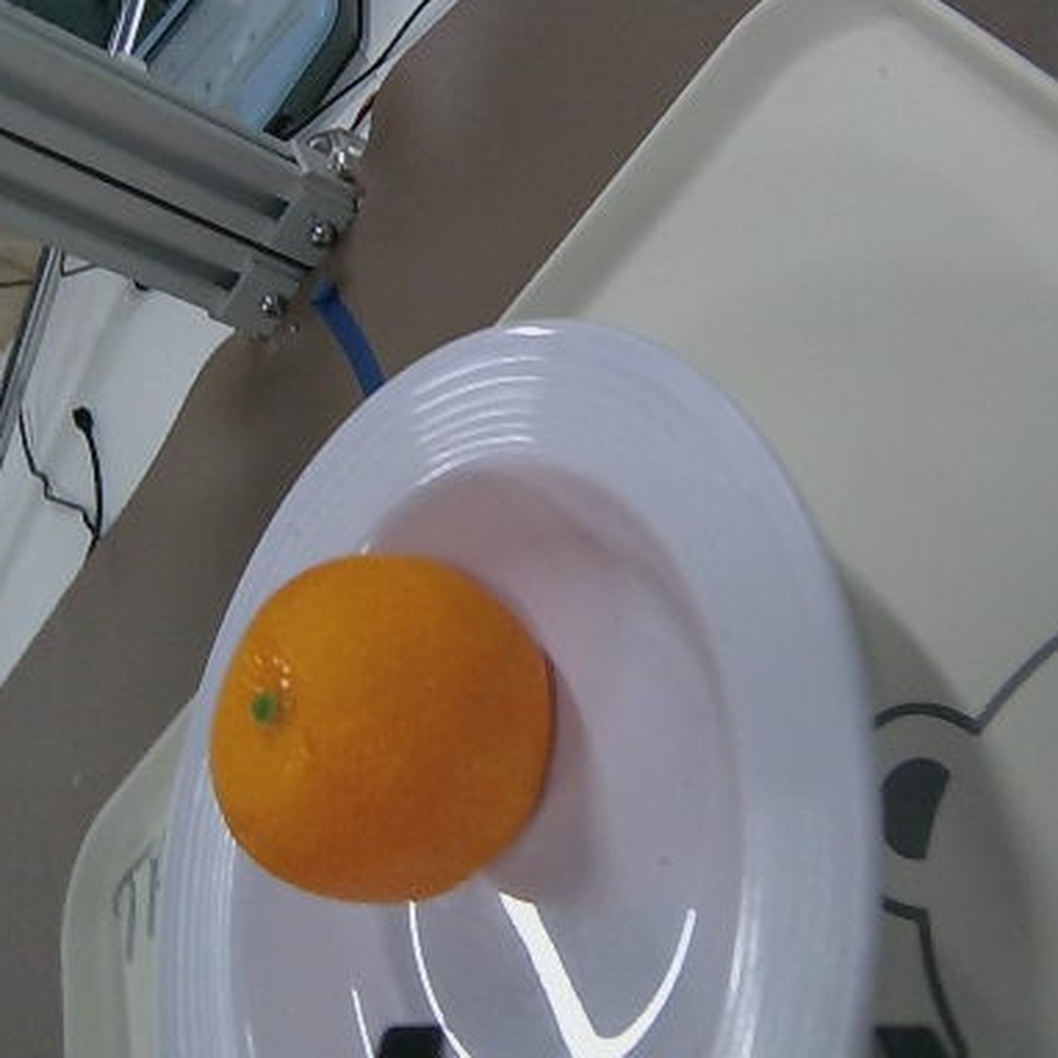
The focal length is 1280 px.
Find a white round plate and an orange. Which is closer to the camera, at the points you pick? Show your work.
White round plate: pixel (699, 616), depth ≈ 17.3 cm
Orange: pixel (386, 710), depth ≈ 19.4 cm
Depths: 17.3 < 19.4
Closer to the camera: white round plate
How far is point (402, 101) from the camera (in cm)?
44.1
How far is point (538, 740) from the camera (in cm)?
20.7
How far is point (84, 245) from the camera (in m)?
0.399
